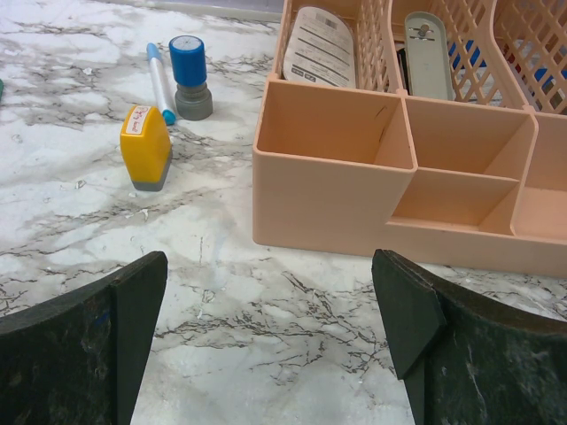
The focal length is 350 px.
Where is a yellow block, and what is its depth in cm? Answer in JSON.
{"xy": [144, 136], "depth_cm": 22.8}
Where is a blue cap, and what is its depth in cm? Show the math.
Location: (186, 48)
Edges: (186, 35), (189, 86)
Size in the image = √((189 − 186)² + (86 − 35)²) = 51 px
Real size ≈ 3.9 cm
Distance from the camera = focal length × real size ÷ size in the image = 350 × 3.9 ÷ 51 = 26.8 cm
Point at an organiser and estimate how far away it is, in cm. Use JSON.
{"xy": [455, 181], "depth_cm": 21.8}
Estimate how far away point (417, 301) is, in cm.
10.1
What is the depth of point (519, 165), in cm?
21.5
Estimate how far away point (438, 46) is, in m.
0.316
